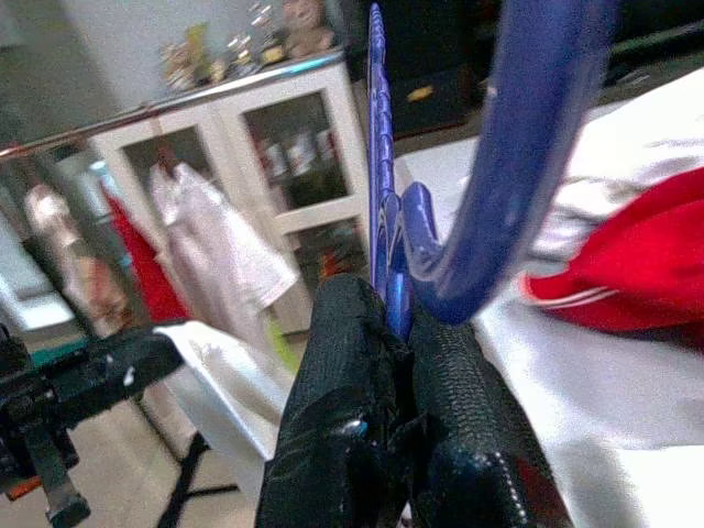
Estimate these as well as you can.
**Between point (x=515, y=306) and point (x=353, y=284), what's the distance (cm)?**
31 cm

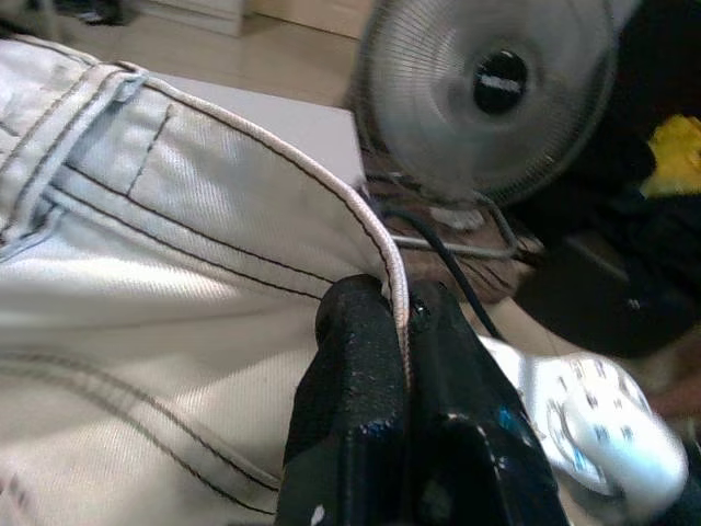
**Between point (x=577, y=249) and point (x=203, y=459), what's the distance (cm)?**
101 cm

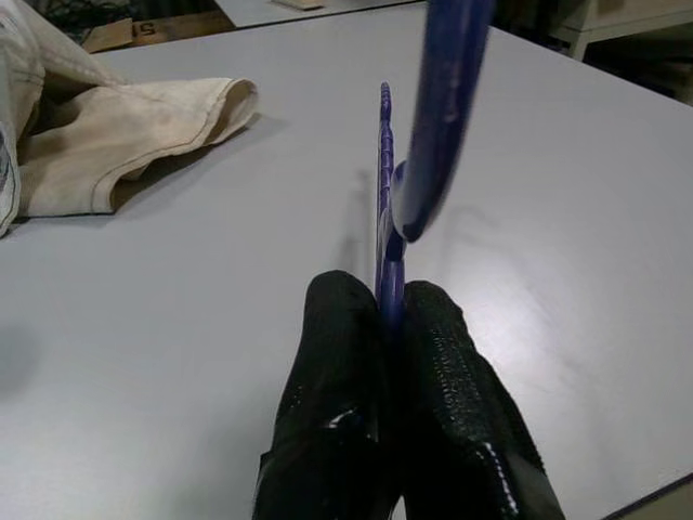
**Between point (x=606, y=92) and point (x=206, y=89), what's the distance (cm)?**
38 cm

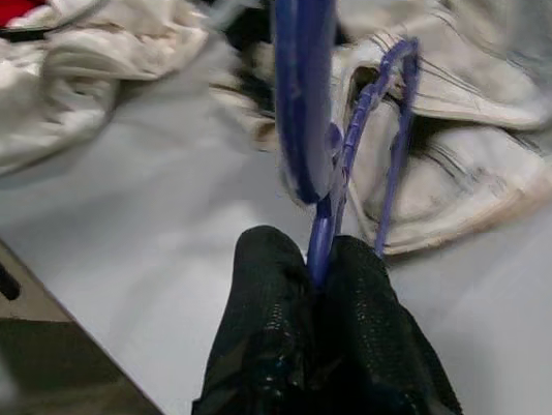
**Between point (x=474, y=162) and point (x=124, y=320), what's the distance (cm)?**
23 cm

